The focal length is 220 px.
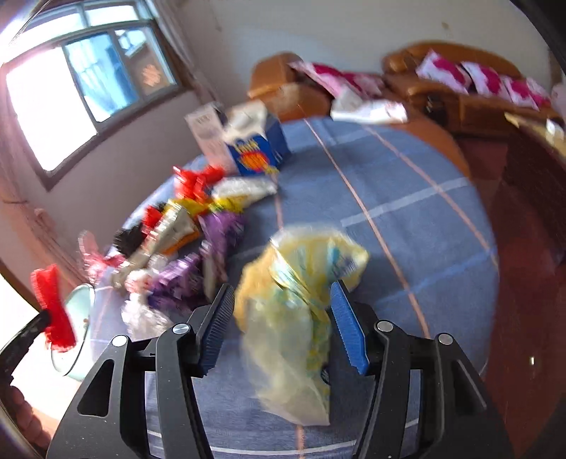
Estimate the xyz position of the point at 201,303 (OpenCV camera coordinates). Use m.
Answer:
(-0.072, 0.065, 0.182)

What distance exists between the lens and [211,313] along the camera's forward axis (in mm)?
88

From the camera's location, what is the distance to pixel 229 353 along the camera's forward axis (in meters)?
0.152

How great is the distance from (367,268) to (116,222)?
5.104 feet

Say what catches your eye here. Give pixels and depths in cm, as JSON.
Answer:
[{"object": "blue plaid tablecloth", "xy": [406, 211], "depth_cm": 19.0}]

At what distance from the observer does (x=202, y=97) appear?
2022 mm

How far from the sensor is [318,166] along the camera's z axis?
30.6 centimetres

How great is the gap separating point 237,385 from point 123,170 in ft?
5.442

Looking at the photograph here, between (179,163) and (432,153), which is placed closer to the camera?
(432,153)

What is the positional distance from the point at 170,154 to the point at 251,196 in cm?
181.6

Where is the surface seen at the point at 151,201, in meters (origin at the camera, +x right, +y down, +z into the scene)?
(-0.282, -0.066, 0.419)

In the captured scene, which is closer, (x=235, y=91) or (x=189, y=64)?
(x=189, y=64)

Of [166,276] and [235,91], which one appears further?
[235,91]

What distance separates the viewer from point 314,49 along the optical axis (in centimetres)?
173.6

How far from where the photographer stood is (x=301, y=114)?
3.262ft

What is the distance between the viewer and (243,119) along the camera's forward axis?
28.8 centimetres

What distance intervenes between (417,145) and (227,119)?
11.74 inches

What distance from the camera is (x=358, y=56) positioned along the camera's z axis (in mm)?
1697
